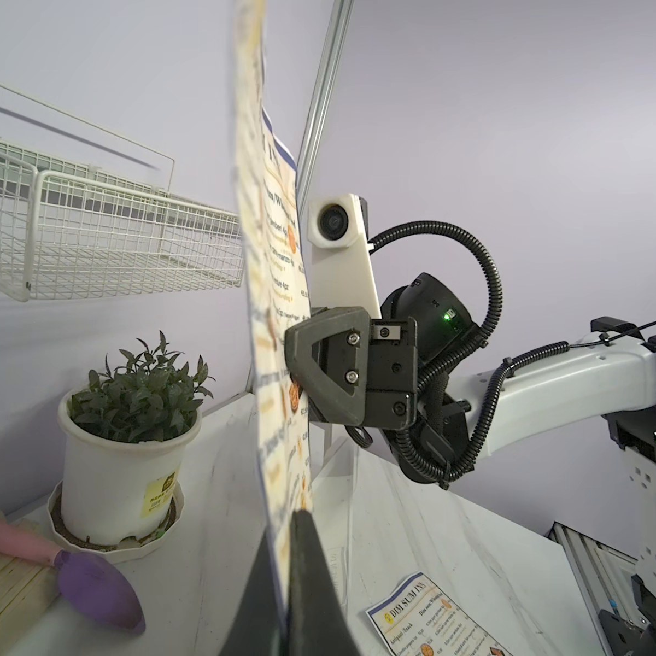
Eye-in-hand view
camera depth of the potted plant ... 43 cm
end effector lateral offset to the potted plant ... Left by 19 cm
